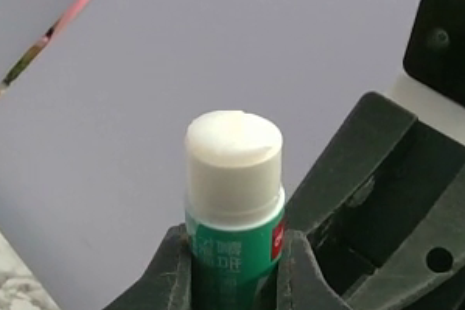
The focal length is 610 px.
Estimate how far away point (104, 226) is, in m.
0.88
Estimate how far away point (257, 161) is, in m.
0.10
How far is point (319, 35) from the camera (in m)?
0.81
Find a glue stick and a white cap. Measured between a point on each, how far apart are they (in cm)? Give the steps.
Glue stick: pixel (237, 198), depth ≈ 10.8 cm
White cap: pixel (232, 147), depth ≈ 10.5 cm
Gap in the image plane ≈ 0.9 cm
Depth gap = 10.8 - 10.5 = 0.3 cm
Distance = √(gap in the image plane² + depth gap²) = √(0.9² + 0.3²) = 0.9 cm
